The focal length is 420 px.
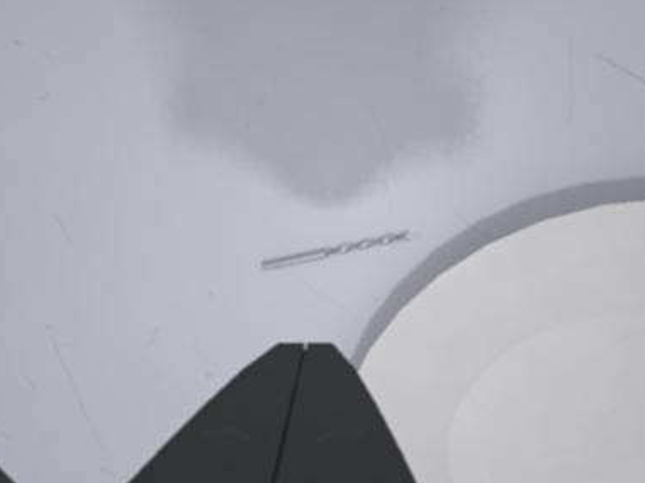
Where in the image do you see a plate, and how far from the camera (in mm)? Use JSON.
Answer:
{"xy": [605, 390], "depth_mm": 167}

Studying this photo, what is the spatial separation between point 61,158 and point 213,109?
0.066 metres

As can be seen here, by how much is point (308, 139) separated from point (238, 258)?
0.057m

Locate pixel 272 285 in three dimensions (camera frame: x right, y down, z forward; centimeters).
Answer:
(-2.0, 1.8, 17.9)

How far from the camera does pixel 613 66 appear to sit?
0.447ft

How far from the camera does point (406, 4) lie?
14.1cm

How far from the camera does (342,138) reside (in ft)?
0.515

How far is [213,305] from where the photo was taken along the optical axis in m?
0.186

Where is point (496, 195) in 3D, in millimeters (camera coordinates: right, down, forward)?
(66, -18, 155)

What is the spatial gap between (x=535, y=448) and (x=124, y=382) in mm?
190

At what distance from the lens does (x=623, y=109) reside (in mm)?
139

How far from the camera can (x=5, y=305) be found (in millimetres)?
200

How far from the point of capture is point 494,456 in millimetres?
184

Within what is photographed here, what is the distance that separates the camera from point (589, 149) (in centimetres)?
14.5

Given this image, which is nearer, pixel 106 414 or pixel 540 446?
pixel 540 446

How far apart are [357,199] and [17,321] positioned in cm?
16.4
